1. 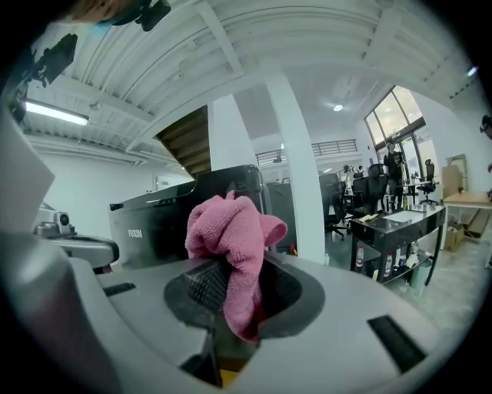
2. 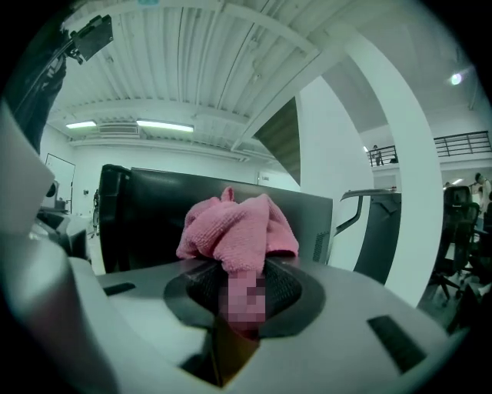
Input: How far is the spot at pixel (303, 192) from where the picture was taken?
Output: 1.14 meters
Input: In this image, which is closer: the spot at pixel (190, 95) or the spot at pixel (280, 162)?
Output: the spot at pixel (190, 95)
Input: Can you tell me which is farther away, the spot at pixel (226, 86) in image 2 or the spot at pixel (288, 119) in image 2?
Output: the spot at pixel (288, 119) in image 2
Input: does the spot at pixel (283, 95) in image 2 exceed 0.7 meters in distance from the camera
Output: yes
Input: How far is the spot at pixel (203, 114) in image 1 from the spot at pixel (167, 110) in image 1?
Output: 0.60 meters
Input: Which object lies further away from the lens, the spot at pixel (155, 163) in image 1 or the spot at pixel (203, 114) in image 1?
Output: the spot at pixel (155, 163) in image 1
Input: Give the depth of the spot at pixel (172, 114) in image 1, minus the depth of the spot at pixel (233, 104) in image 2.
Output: -0.39 meters
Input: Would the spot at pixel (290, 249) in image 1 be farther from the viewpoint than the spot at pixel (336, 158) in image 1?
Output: no
